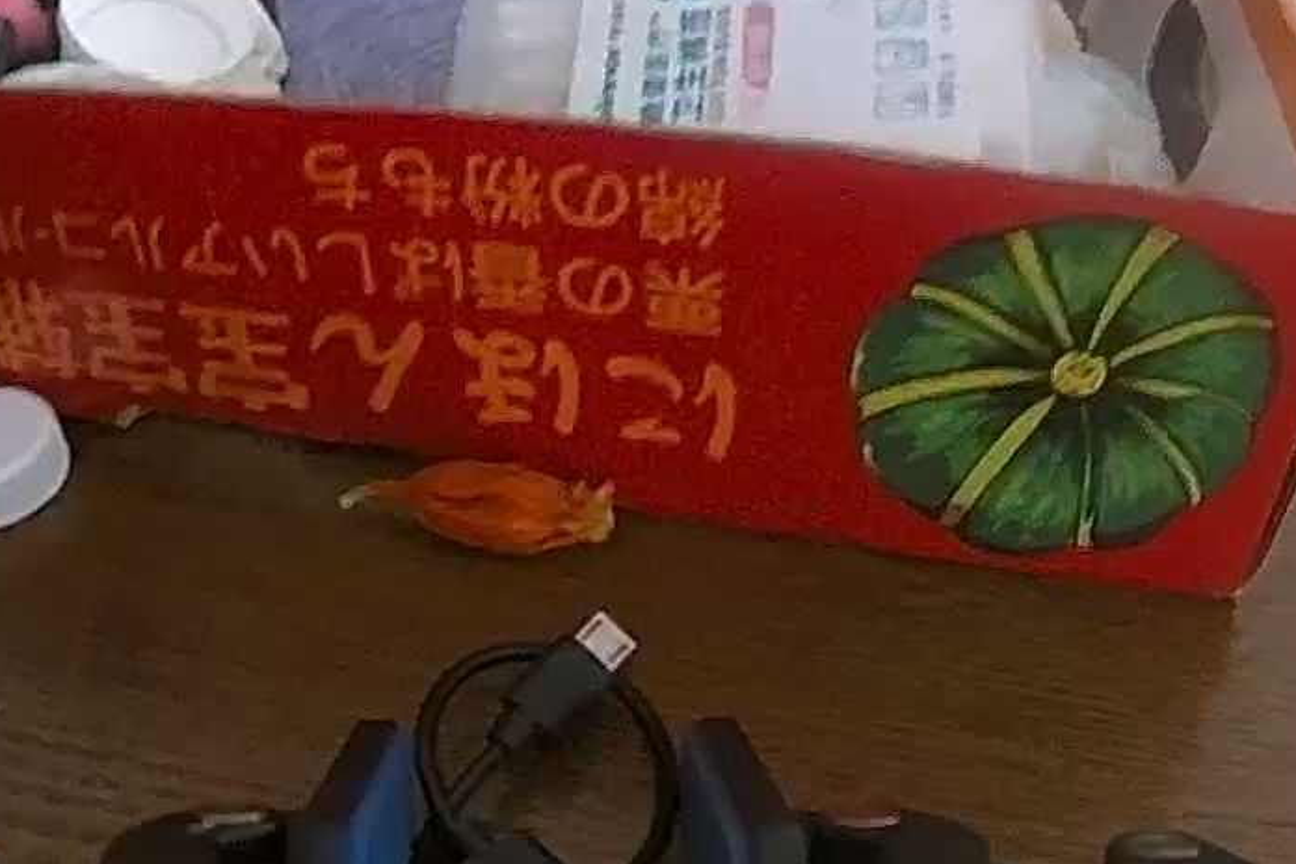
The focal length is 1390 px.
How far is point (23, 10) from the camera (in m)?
0.263
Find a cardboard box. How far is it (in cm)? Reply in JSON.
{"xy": [910, 355], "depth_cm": 18.5}
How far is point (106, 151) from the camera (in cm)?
19.8
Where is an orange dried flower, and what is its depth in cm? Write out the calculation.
Location: (497, 508)
Edge pixels: (353, 490), (611, 522)
Size in the image = sqrt((611 - 353)^2 + (522 - 490)^2) = 260 px
Actual size: about 4.1 cm
Depth = focal length * actual size / size in the image = 1390 * 4.1 / 260 = 21.9 cm
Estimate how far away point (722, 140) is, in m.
0.171
